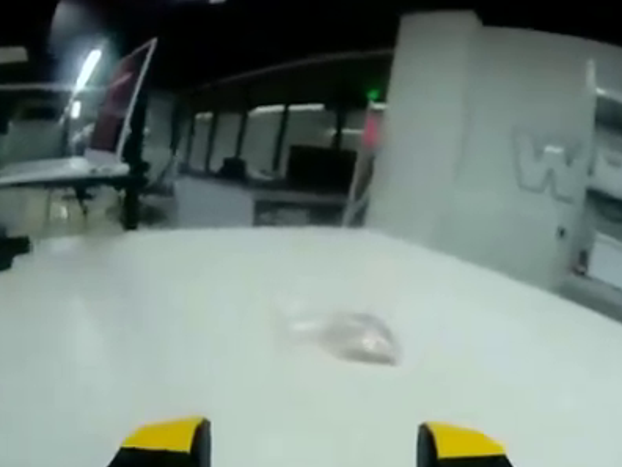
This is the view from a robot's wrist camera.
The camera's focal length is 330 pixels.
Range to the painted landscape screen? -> The camera can't see the painted landscape screen from here.
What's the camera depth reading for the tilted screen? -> 21.2 inches
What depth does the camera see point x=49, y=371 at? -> 7.1 inches
